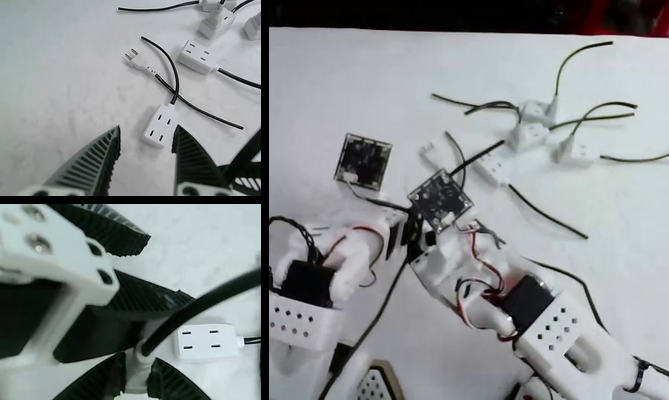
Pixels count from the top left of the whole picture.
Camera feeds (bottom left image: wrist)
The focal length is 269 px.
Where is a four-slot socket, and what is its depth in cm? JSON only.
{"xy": [205, 342], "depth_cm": 21.9}
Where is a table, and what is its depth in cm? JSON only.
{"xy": [220, 223], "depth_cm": 28.6}
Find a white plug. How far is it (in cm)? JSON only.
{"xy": [136, 377], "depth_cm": 12.4}
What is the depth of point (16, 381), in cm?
23.8
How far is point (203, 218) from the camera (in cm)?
29.0
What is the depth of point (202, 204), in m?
0.298
